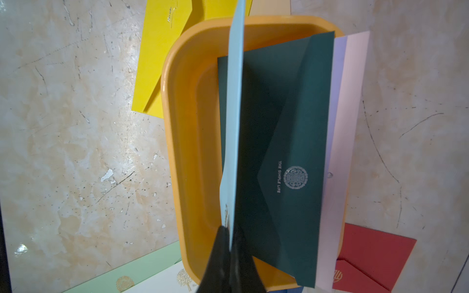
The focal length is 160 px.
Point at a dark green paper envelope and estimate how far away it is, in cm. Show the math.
Pixel: (287, 70)
Endpoints: (272, 265), (289, 41)
Span in pixels = √((289 − 272)² + (265 − 41)²) = 225 px
Real span ≈ 21.3 cm
Distance from the camera = focal length × real span / span in pixels = 160 × 21.3 / 225 = 15.1 cm
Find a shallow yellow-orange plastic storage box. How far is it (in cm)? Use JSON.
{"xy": [179, 74], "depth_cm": 14.9}
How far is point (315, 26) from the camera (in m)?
0.130
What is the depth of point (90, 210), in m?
0.222
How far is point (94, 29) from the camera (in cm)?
18.1
